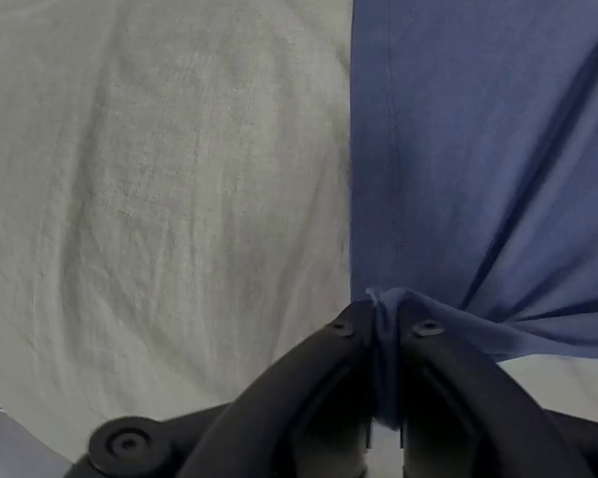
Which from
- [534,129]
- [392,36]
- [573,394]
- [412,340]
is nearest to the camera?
[412,340]

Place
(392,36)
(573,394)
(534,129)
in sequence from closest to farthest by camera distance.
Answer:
(573,394), (534,129), (392,36)

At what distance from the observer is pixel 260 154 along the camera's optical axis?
0.153 meters

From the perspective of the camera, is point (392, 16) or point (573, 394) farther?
point (392, 16)

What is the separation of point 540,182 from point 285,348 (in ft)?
0.409

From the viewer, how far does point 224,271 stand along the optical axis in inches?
5.60

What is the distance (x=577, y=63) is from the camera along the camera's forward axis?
13.1 cm

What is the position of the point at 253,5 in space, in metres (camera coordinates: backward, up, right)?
(-0.184, 0.139, -0.035)

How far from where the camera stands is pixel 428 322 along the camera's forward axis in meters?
0.094

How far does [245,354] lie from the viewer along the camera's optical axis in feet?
0.435

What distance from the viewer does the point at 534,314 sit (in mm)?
117

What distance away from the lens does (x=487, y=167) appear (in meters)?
0.131

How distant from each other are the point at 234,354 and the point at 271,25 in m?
0.170

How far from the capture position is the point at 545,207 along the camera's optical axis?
12.0 centimetres

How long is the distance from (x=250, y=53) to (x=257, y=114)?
43mm

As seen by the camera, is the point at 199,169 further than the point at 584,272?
Yes

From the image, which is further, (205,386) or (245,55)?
(245,55)

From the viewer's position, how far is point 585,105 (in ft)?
0.412

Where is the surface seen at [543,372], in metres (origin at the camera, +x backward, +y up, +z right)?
(-0.112, -0.060, 0.091)

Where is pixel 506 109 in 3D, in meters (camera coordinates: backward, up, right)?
(-0.136, 0.058, 0.097)

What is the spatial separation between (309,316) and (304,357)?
0.046 meters

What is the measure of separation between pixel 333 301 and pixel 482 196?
74 mm

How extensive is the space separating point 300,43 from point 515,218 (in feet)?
0.459
